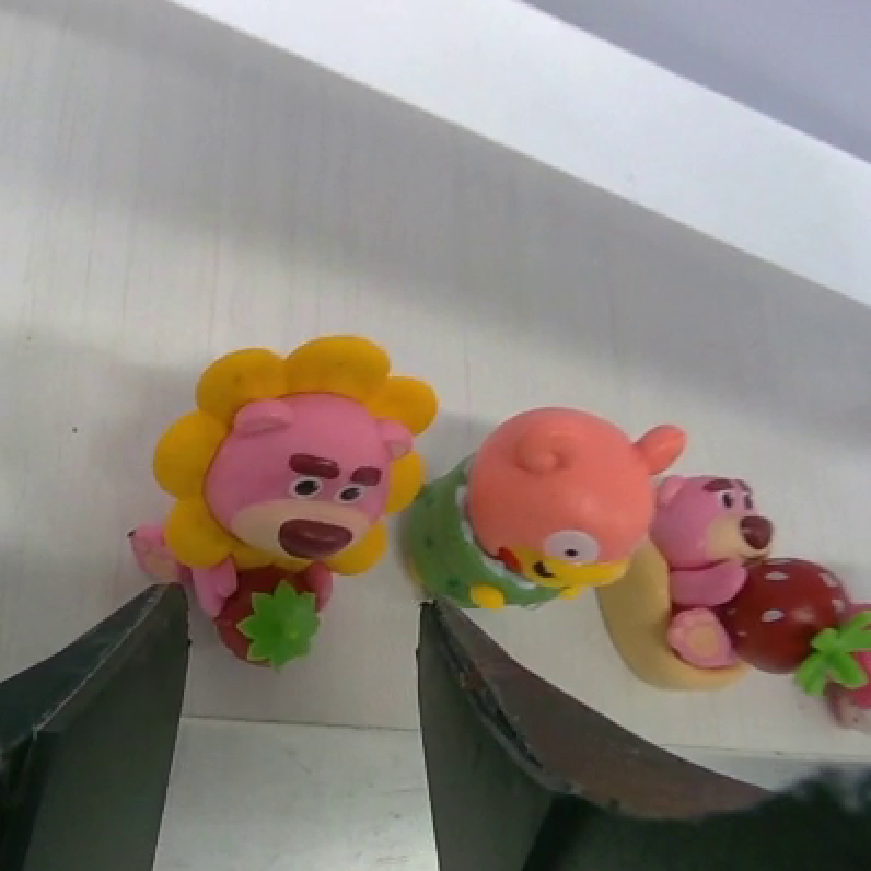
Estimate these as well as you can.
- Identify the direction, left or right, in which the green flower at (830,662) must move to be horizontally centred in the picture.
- left
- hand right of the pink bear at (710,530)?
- no
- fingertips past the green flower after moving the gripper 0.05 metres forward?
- yes
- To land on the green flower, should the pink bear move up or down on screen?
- down
